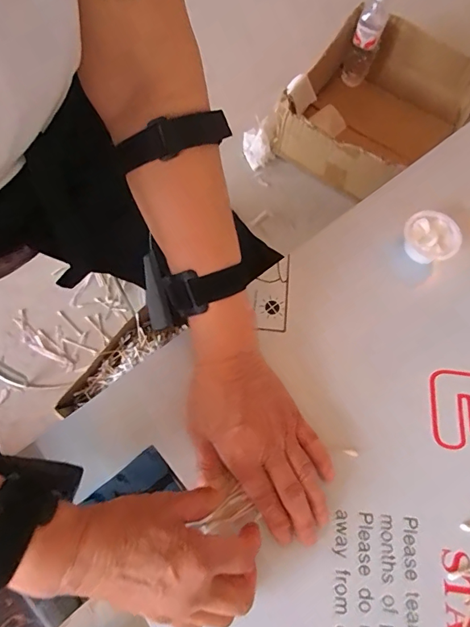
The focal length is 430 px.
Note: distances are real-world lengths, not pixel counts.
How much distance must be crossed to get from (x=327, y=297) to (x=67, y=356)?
594mm

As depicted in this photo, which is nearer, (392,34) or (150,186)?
(150,186)

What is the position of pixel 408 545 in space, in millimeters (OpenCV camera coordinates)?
(140, 187, 356)

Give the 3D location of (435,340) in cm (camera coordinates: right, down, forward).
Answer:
(19.0, 2.5, 41.3)

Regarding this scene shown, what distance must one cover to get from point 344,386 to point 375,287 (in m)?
0.104

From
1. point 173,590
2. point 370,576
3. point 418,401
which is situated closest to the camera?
point 173,590

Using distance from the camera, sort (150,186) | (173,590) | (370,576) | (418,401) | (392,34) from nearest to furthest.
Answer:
(173,590), (150,186), (370,576), (418,401), (392,34)

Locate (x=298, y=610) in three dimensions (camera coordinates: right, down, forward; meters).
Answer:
(0.048, 0.225, 0.338)

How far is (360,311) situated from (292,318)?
0.218ft

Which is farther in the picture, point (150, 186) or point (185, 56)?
point (150, 186)

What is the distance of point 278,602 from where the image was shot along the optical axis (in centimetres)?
34.0

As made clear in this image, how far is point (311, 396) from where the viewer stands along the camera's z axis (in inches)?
15.32

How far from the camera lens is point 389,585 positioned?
34.6cm

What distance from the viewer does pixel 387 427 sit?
389 mm

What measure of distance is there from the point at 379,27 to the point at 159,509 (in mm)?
1115

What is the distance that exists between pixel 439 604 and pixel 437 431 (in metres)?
0.131

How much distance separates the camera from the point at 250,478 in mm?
342

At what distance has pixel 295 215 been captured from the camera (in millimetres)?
958

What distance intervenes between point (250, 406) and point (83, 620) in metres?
0.197

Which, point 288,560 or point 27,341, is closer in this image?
point 288,560

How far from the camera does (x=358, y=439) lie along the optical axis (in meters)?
0.382

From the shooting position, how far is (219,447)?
1.118 ft

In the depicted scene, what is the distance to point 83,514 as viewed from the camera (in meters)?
0.278
